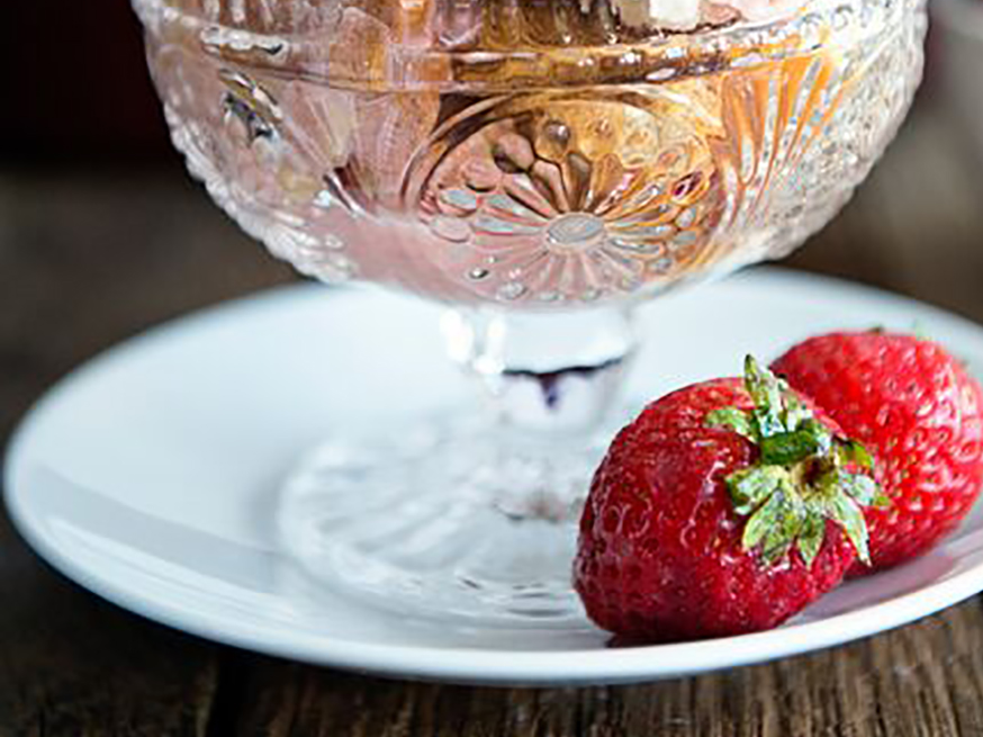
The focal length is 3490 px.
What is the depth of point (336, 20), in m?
0.438
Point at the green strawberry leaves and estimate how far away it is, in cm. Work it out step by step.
Pixel: (795, 475)
Edge pixels: (745, 362), (862, 560)
Size in the image = √((862 - 745)² + (560 - 362)²) = 230 px
Actual size ≈ 2.8 cm
Depth = focal length · actual size / size in the image = 3490 · 2.8 / 230 = 42.5 cm
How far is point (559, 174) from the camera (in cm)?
43.9
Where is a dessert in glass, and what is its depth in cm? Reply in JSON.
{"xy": [526, 28], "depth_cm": 43.1}
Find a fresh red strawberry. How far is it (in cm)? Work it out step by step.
Pixel: (721, 512)
Edge pixels: (580, 592), (851, 441)
Size in the image = √((851 - 580)² + (592 - 441)²) = 310 px
Actual size ≈ 3.8 cm
Depth = focal length · actual size / size in the image = 3490 · 3.8 / 310 = 42.8 cm
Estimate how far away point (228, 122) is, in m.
0.460
